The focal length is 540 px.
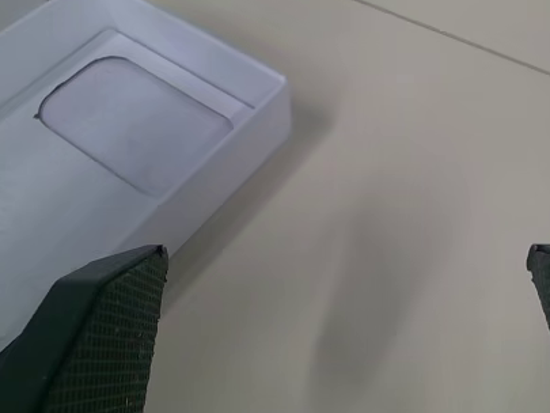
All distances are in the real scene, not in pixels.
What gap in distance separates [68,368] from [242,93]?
0.552 ft

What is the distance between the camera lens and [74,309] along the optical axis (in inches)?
2.71

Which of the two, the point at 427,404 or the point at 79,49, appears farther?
the point at 79,49

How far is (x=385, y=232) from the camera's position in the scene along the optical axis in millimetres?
186

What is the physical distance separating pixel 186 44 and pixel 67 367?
6.99 inches

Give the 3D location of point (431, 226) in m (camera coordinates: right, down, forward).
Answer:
(0.055, 0.007, 0.186)

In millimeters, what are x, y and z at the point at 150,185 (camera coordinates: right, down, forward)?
(-48, -8, 209)

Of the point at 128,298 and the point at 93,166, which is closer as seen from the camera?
the point at 128,298

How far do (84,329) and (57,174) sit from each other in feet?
0.543

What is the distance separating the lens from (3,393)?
5.7 centimetres

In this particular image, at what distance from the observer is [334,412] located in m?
0.154

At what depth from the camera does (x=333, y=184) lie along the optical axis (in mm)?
200

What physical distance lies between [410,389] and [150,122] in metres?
0.147

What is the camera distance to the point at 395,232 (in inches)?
7.32

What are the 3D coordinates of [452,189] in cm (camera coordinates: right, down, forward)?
(6.5, -0.6, 19.3)

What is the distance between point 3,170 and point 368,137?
147 mm

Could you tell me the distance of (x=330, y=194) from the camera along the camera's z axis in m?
0.198

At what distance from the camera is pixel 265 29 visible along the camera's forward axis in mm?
251

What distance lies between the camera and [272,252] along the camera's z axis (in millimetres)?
185

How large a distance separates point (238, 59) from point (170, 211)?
6.8 cm

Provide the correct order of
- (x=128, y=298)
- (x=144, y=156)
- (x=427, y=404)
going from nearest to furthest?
(x=128, y=298) → (x=427, y=404) → (x=144, y=156)

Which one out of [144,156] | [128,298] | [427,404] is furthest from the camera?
[144,156]
